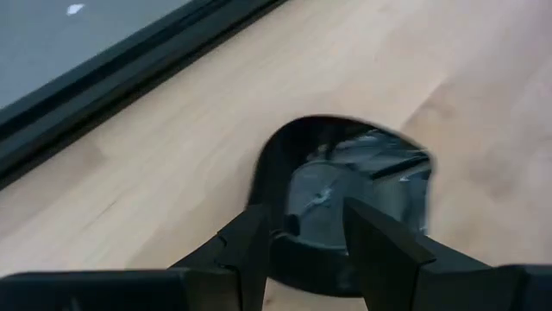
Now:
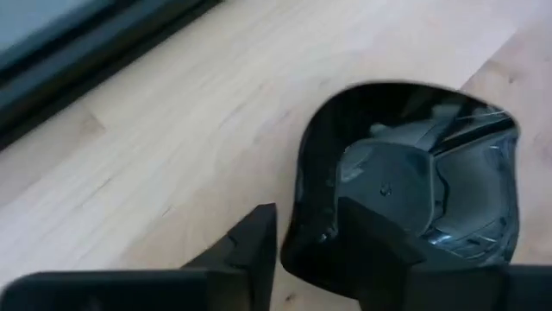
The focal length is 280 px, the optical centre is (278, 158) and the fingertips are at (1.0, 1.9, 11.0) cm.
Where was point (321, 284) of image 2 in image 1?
[297, 285]
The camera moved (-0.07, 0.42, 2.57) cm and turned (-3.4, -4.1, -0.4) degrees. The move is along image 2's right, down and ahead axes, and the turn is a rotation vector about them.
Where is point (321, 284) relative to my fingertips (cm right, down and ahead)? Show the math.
Match in image 1: (297, 285)
Lens distortion: small
Without the rotation = (297, 285) rotated by (3.4, 4.1, 0.4) degrees = (316, 266)
Shift in y = 266 - 284 = -18 px
Pixels from centre = 266 - 158 = 108 px
Depth = (focal length × move down - pixels from centre × move ahead) / shift = (280 × 0.42 - 108 × 2.57) / (-18) = (117.6 - 277.56) / (-18) = -159.96 / (-18) = 8.9 cm
Right of the camera = (x - centre x) × depth / focal length = (321 - 278) × 8.9 / 280 = 1.4 cm
Down from the camera = (y - centre y) × depth / focal length = (284 - 158) × 8.9 / 280 = 4.0 cm
Offset = (right, down, depth) - fingertips = (1.4, 4.0, 8.9) - (1.0, 1.9, 11.0) = (0.4, 2.1, -2.1) cm
Between the fingers? maybe
